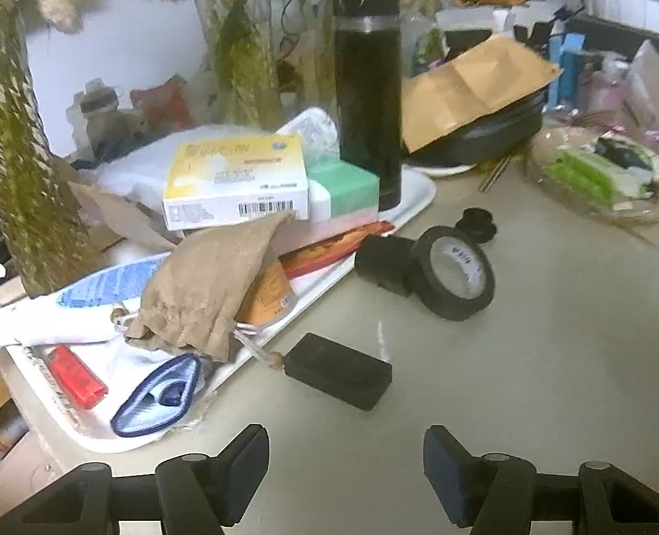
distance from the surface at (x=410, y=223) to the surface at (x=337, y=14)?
219 millimetres.

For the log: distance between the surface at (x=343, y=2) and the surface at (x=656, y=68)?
580 millimetres.

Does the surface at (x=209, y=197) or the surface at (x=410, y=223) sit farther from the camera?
The surface at (x=410, y=223).

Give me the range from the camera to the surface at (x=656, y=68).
575 millimetres.

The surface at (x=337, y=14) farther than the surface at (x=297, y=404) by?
82 millimetres.

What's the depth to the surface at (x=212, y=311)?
274 millimetres.

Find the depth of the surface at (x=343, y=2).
363 millimetres.

